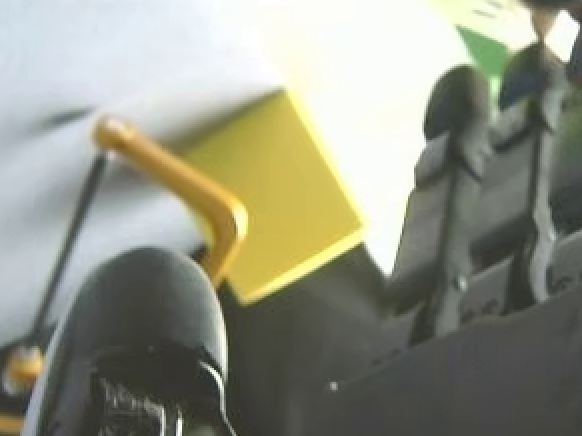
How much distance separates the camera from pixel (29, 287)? Estimated at 60.7 centimeters.
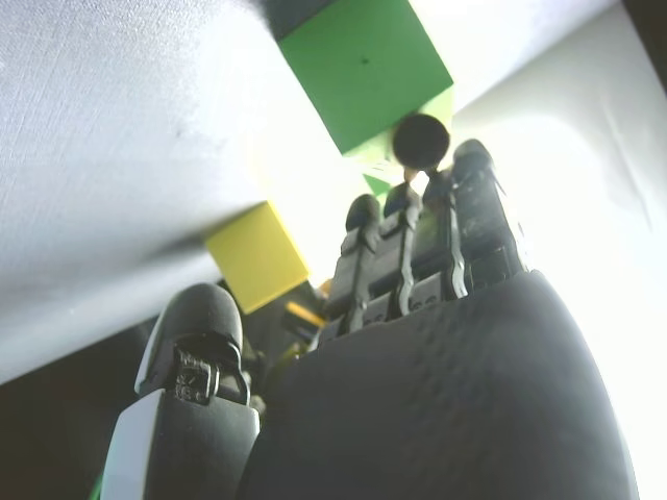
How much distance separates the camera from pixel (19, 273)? Estimated at 23.6 centimeters.
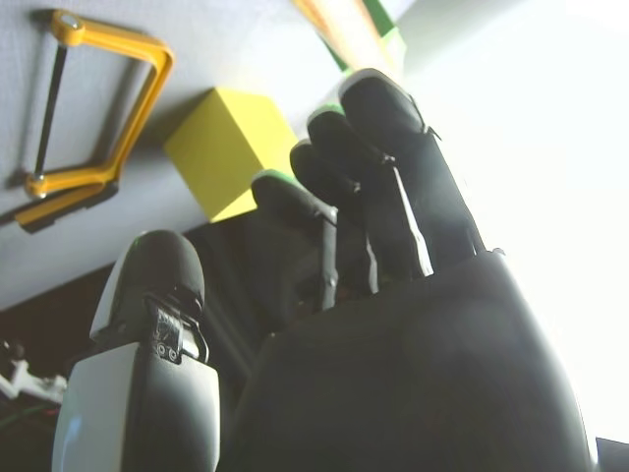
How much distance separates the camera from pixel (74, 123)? Estimated at 26.2 centimeters.
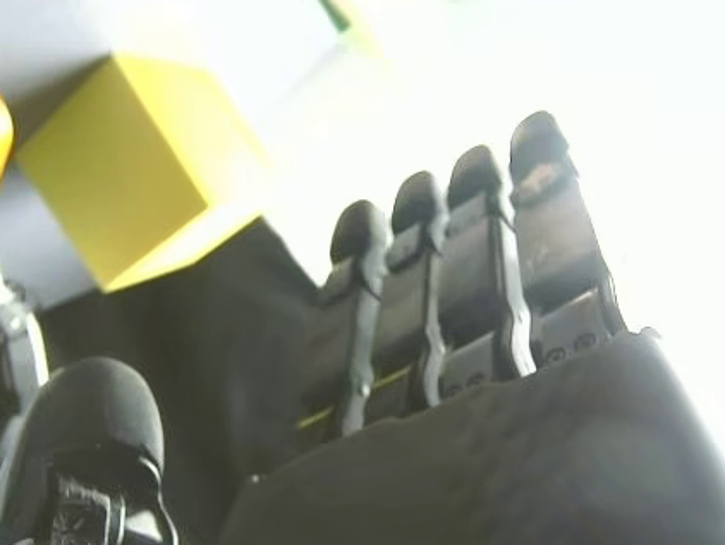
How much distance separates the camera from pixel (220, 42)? Estimated at 42.4 centimeters.
